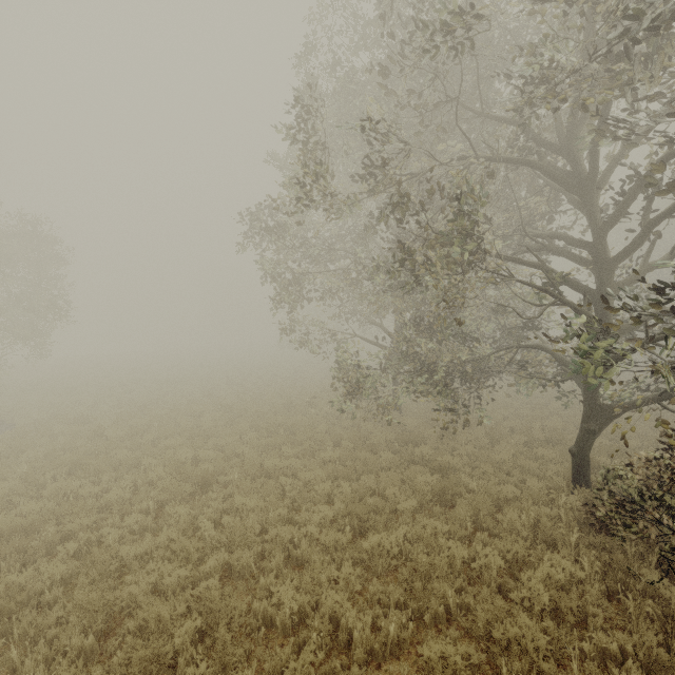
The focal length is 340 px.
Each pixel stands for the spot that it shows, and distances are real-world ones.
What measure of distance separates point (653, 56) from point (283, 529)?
1087cm

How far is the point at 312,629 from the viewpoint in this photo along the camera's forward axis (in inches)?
195

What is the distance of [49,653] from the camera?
457 centimetres

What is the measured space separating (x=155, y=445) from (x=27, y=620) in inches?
332

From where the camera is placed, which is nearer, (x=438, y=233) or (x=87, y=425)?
(x=438, y=233)

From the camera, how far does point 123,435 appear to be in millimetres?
13320

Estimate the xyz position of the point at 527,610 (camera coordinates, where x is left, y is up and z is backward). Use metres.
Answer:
(-3.09, -4.42, -5.47)

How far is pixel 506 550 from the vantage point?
6.50 meters

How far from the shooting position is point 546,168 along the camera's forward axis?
833 cm

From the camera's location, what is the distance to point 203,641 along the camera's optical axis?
16.6ft

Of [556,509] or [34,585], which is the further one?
[556,509]

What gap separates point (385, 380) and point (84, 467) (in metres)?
9.75

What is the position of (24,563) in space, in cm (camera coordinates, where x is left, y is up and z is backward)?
(598, -433, -646)

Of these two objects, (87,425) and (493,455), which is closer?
(493,455)

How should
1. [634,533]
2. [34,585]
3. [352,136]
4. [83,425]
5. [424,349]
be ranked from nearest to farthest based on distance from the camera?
[34,585] < [634,533] < [424,349] < [352,136] < [83,425]

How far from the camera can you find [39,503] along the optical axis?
796cm

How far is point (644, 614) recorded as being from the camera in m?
5.24

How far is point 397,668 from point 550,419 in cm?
1367

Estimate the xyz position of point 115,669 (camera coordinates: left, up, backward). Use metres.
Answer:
(2.93, -4.37, -4.45)

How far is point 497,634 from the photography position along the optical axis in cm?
455

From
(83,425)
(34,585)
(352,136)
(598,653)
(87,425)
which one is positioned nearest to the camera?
(598,653)

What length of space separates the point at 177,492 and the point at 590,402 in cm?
1076

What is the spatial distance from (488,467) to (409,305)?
570 cm
